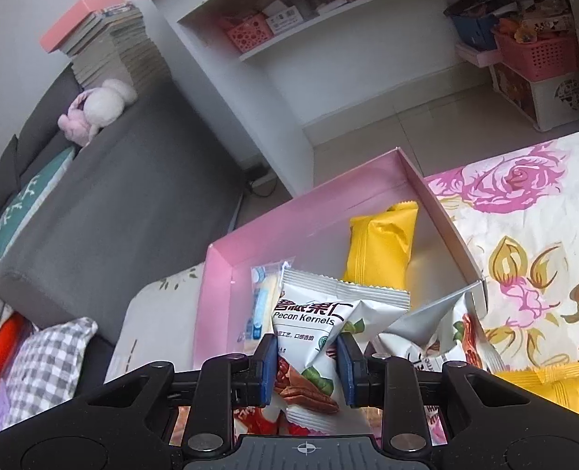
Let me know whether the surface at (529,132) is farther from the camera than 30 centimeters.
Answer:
Yes
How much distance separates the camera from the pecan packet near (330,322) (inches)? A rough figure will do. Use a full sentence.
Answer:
The pecan packet near (330,322) lies at roughly 5 inches from the camera.
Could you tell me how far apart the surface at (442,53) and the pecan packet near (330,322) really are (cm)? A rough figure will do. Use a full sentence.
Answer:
The distance separating the surface at (442,53) and the pecan packet near (330,322) is roughly 116 centimeters.
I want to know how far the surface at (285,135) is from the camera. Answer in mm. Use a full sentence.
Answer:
Measured from the camera, the surface at (285,135) is 1000 millimeters away.
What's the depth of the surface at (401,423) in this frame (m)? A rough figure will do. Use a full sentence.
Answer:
The surface at (401,423) sits 0.06 meters from the camera.
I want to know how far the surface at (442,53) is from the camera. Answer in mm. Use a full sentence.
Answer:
The distance between the lens and the surface at (442,53) is 964 millimeters.
